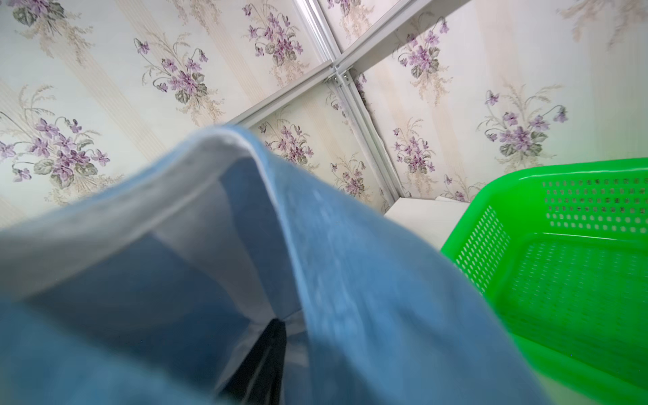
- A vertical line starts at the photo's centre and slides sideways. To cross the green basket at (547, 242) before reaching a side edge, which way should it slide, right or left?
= right
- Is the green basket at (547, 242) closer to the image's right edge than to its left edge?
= yes
